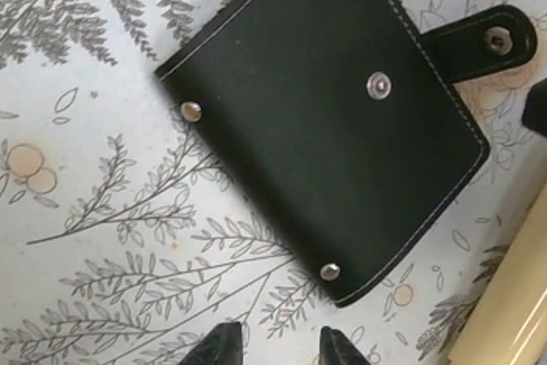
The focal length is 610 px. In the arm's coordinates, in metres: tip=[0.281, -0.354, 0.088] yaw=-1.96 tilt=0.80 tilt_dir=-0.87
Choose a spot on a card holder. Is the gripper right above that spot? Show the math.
Card holder: at (317, 89)
Going straight down, the gripper lands at: (192, 284)
Offset right in the picture ≈ 0.036 m
Offset up in the picture ≈ 0.065 m
Picture right, in the arm's axes = (cos(yaw), sin(yaw)) = (cos(-1.96), sin(-1.96)) = (-0.379, -0.925)
Picture up, in the arm's axes = (-sin(yaw), cos(yaw)) = (0.925, -0.379)
Move = offset right * picture right + offset up * picture up = 0.036 * (-0.379, -0.925) + 0.065 * (0.925, -0.379) = (0.046, -0.058) m
Target = tip + move = (0.281, -0.354) + (0.046, -0.058) = (0.327, -0.412) m
Distance to move = sqrt(0.046^2 + (-0.058)^2) = 0.074 m
Lined up (within 0.02 m)? 0.074 >= 0.02, so no
